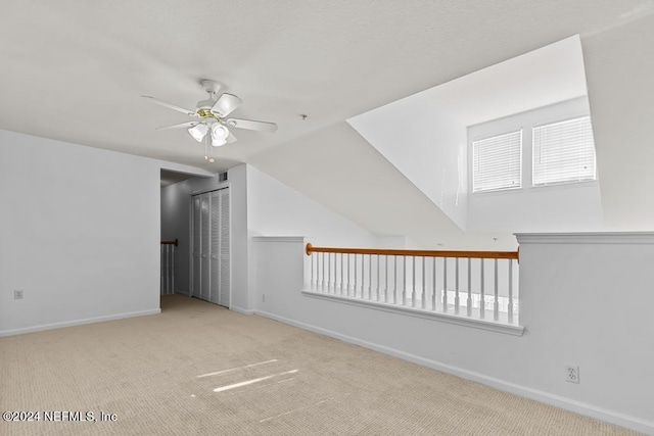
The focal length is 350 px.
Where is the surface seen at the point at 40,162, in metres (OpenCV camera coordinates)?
(-3.50, -0.67, 4.24)

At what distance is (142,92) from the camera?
2883mm

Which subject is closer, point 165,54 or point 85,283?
point 165,54

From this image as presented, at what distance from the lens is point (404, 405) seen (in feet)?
7.75

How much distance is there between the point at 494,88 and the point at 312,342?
352 cm

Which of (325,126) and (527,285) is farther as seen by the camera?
(325,126)

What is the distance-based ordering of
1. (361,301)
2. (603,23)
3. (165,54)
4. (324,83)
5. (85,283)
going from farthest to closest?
1. (85,283)
2. (361,301)
3. (324,83)
4. (165,54)
5. (603,23)

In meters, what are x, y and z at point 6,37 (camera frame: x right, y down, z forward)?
(-1.95, -1.10, 2.11)

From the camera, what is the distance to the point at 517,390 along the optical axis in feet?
8.19

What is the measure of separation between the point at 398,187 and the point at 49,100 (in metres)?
3.72

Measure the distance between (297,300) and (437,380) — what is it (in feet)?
6.98

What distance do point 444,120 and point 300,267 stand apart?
2764 mm

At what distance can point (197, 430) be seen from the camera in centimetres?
207

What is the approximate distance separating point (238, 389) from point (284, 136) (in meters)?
2.75

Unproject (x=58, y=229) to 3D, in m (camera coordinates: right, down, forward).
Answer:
(-3.37, 0.14, 4.36)

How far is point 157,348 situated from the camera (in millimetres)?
3553

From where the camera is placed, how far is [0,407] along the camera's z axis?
91.2 inches

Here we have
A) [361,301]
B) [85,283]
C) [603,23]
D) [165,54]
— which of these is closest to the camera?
[603,23]

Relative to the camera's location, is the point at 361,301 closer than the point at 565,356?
No

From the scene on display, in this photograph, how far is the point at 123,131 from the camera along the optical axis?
3.91 meters

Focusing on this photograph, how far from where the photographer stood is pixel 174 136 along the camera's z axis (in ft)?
13.3

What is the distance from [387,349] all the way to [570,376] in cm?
149

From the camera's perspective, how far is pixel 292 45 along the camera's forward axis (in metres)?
2.21
